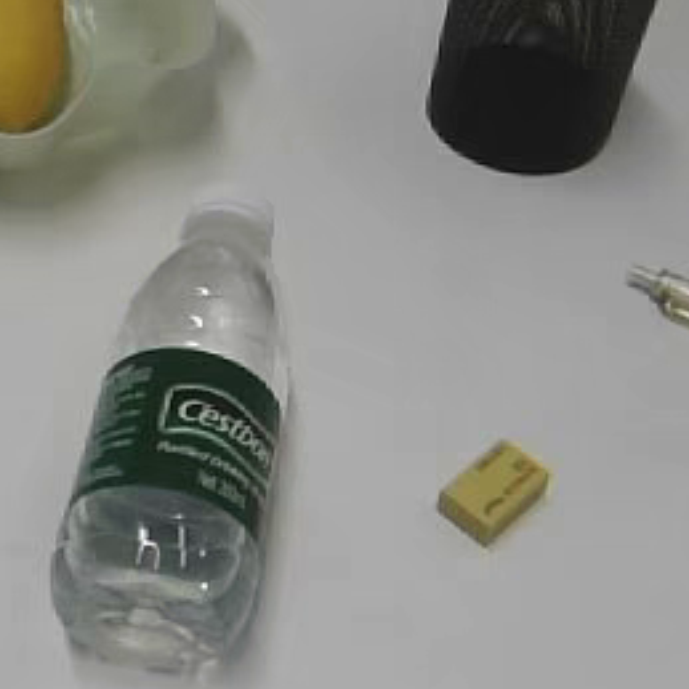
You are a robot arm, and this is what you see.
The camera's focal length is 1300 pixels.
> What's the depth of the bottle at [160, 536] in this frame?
35.5 cm
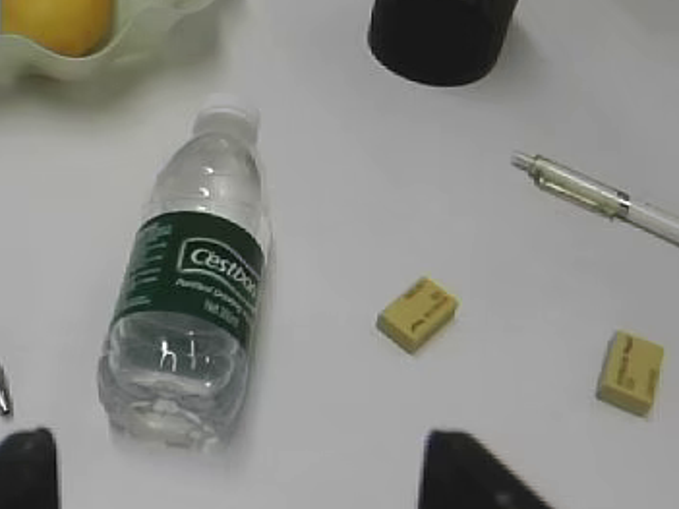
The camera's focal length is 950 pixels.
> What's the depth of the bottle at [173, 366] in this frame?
35.8 cm
